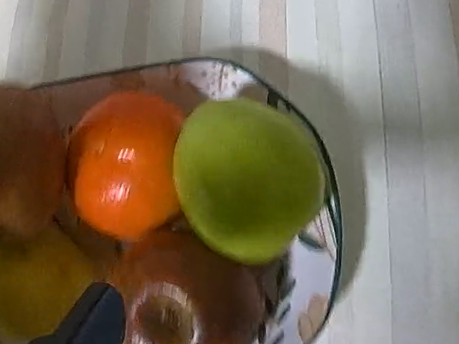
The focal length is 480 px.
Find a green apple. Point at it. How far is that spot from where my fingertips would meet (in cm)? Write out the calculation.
Where the fingertips would meet: pixel (305, 289), depth ≈ 12.9 cm
Green apple: pixel (247, 166), depth ≈ 16.0 cm
Ahead = object depth - fingertip depth = 16.0 - 12.9 = 3.1 cm
Right of the fingertips ≈ -1.9 cm
Down from the fingertips ≈ -3.3 cm
Distance = √(ahead² + right² + down²) = √(3.1² + (-1.9)² + (-3.3)²) = 4.9 cm
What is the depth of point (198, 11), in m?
0.251
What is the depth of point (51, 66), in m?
0.270
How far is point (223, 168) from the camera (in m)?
0.160
